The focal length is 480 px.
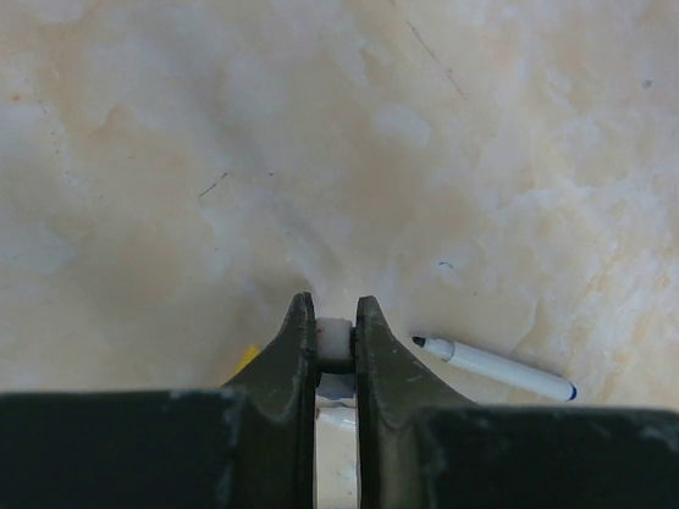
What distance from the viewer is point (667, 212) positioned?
0.237 m

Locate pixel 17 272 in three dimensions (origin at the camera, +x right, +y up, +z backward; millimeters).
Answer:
(-94, -5, -138)

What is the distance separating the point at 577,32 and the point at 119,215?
7.95 inches

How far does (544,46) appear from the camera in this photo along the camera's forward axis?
20.0 cm

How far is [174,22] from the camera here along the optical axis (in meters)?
0.147

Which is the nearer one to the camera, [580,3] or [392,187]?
[392,187]

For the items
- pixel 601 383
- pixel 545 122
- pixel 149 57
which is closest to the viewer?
pixel 149 57

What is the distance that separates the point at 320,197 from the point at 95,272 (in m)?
0.077

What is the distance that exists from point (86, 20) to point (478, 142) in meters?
0.144

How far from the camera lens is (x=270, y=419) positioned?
4.3 cm

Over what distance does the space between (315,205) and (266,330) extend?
0.047m

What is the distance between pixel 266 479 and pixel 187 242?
0.114 metres

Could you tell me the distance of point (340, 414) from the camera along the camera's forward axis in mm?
174

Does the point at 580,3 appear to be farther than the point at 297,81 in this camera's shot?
Yes

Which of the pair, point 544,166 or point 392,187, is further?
point 544,166

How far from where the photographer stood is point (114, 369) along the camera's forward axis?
0.149 m

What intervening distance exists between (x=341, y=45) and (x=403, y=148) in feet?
0.142

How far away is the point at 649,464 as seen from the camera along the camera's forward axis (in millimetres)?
31

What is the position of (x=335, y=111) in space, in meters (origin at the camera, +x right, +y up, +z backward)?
(-0.002, 0.051, -0.169)

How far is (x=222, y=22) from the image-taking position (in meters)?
0.153

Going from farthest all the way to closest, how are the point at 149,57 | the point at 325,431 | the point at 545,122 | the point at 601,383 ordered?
the point at 601,383 > the point at 545,122 > the point at 325,431 > the point at 149,57

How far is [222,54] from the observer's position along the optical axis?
6.04 inches

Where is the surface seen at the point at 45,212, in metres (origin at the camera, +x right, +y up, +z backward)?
(-0.087, 0.012, -0.139)
